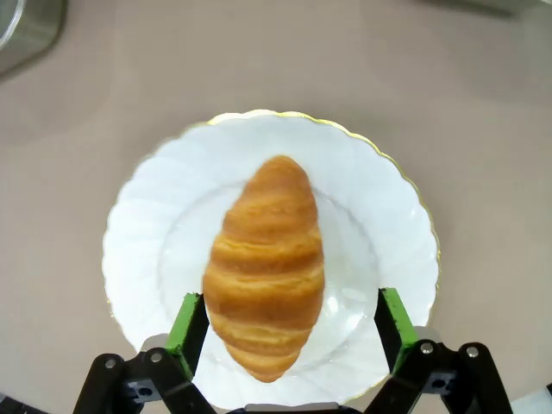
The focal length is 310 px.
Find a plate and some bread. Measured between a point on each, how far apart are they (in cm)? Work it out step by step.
Plate: at (139, 250), depth ≈ 18.8 cm
Bread: at (266, 276), depth ≈ 15.1 cm
Difference across the image ≈ 8.4 cm
Depth difference = 18.8 − 15.1 = 3.7 cm
Distance = √(difference across the image² + depth difference²) = √(8.4² + 3.7²) = 9.2 cm
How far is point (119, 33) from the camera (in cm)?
16.4
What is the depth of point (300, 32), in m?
0.162
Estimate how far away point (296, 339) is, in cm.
16.3
